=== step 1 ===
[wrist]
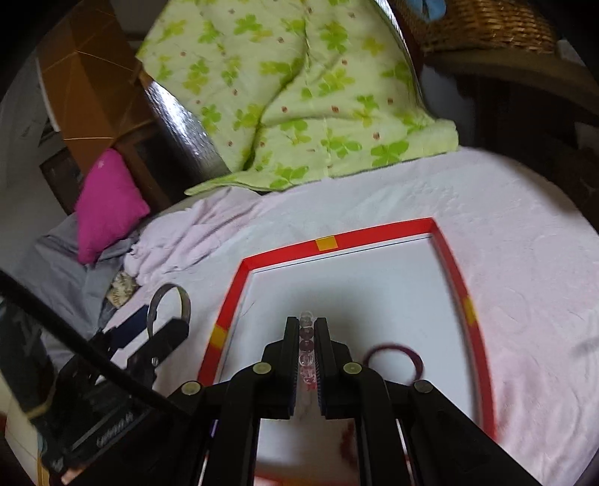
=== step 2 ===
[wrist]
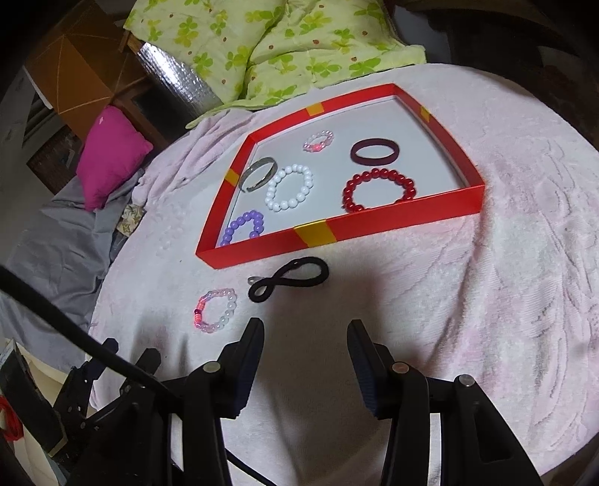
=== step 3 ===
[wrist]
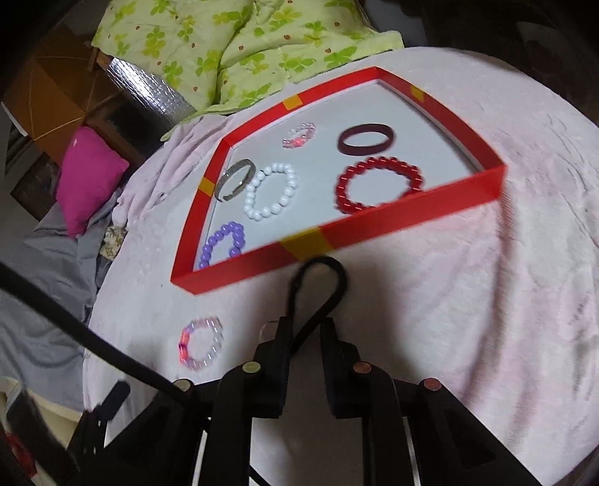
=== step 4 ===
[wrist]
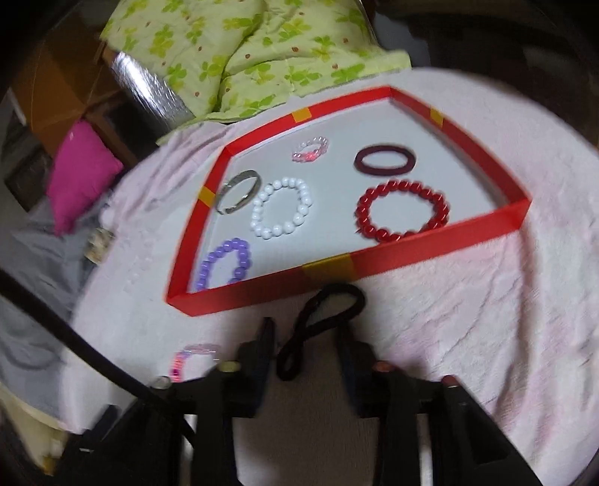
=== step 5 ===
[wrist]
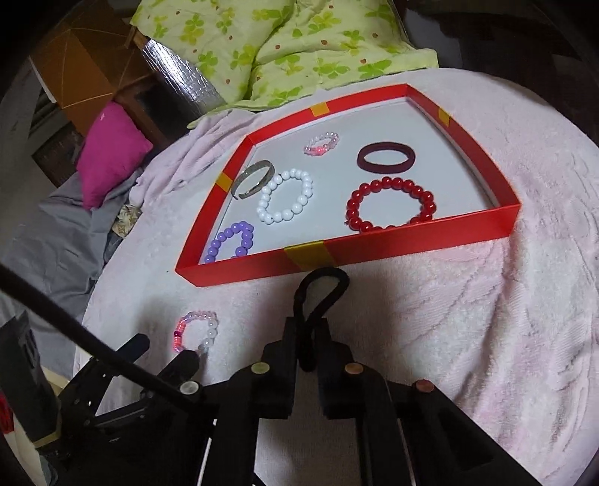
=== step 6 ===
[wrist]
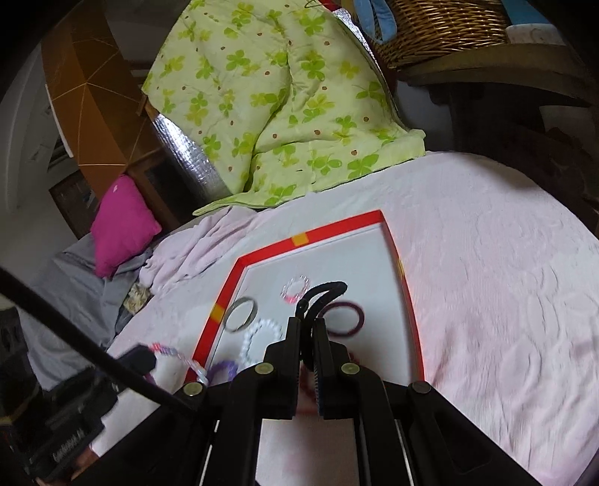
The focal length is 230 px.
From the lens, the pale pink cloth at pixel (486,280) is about 19.1cm away.
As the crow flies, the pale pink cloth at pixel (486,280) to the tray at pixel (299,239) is 28.4cm.
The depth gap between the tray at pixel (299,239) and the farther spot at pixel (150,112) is 40.2cm.
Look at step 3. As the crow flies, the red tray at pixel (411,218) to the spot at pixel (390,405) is 10.5cm.
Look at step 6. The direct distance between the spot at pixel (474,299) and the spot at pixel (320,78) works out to 84.1cm.
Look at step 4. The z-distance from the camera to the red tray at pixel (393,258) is 11.8cm.
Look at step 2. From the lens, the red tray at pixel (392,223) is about 16.1cm away.
